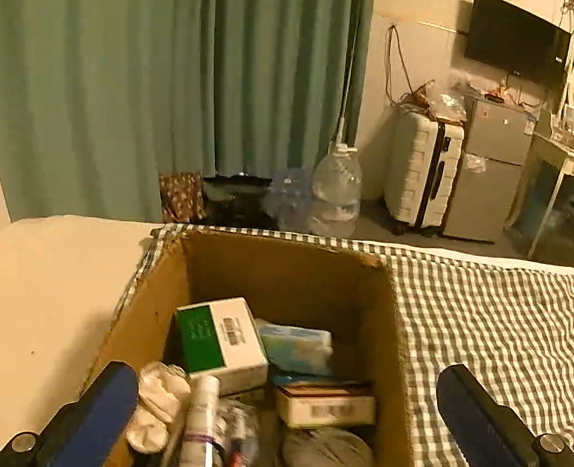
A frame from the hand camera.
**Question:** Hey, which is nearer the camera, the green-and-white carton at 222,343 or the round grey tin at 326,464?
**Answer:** round grey tin

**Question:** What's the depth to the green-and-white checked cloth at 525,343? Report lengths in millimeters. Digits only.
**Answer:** 448

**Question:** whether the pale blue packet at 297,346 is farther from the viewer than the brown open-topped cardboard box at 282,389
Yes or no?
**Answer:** Yes

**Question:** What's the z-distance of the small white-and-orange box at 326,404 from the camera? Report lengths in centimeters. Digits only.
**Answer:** 26.4

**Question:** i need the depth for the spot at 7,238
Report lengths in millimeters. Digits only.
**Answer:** 529

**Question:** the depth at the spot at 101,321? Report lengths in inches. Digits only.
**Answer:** 16.8

